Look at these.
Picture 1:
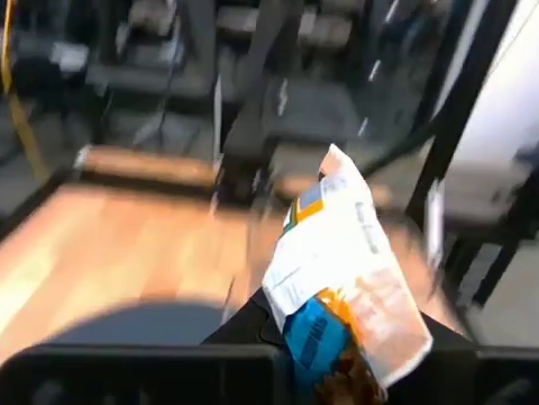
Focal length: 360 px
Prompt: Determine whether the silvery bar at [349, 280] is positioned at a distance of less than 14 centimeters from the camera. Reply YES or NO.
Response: YES.

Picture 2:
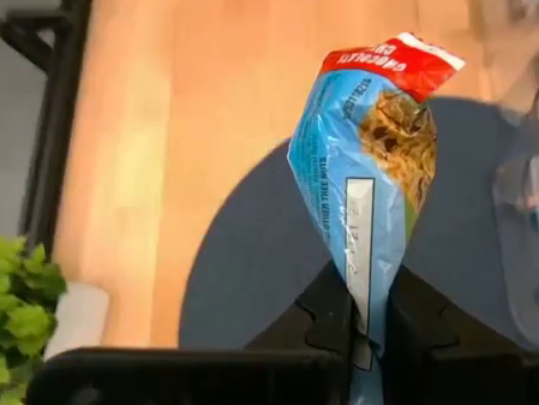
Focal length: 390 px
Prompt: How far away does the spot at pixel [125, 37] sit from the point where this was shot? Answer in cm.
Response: About 41.1 centimeters.

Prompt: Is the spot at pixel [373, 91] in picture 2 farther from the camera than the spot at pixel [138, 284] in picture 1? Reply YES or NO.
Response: NO.

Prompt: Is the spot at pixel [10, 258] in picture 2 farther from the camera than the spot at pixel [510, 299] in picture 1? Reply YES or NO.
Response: NO.

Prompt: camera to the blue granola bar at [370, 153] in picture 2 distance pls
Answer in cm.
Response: About 7.9 centimeters.

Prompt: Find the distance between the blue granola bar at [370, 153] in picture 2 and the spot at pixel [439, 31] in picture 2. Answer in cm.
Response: About 32.6 centimeters.

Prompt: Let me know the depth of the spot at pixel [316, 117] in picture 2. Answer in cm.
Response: About 8.5 centimeters.

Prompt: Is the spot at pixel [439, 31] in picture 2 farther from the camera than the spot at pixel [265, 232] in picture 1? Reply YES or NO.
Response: NO.

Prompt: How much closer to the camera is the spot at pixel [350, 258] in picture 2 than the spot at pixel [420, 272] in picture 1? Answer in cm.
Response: 56.4 centimeters.

